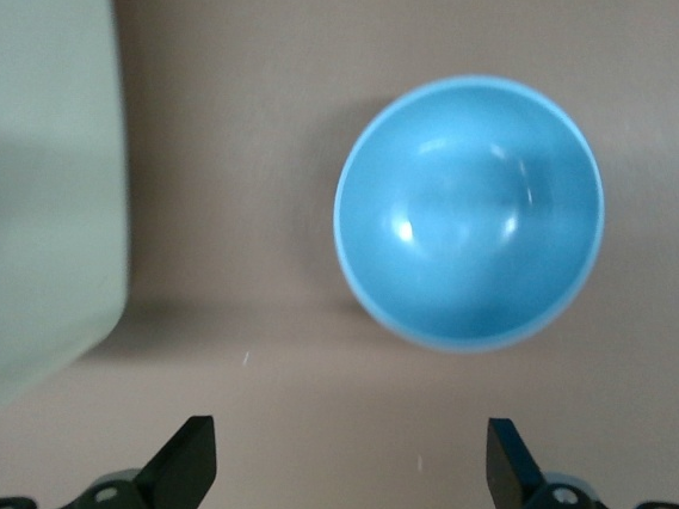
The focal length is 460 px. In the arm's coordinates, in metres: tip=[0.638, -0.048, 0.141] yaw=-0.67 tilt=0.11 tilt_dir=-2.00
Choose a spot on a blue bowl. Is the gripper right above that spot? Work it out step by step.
Blue bowl: at (469, 204)
Spot straight below the gripper: (357, 332)
Error right in the picture ≈ 0.066 m
Error up in the picture ≈ 0.078 m
Picture right, in the arm's axes = (cos(yaw), sin(yaw)) = (cos(-0.67), sin(-0.67)) = (0.784, -0.621)
Picture up, in the arm's axes = (-sin(yaw), cos(yaw)) = (0.621, 0.784)
Move = error right * picture right + error up * picture up = 0.066 * (0.784, -0.621) + 0.078 * (0.621, 0.784) = (0.100, 0.020) m
Goal = tip + move = (0.638, -0.048) + (0.100, 0.020) = (0.738, -0.028) m
Distance to move = sqrt(0.100^2 + 0.020^2) = 0.102 m
Lined up (within 0.02 m)? 0.102 >= 0.02, so no
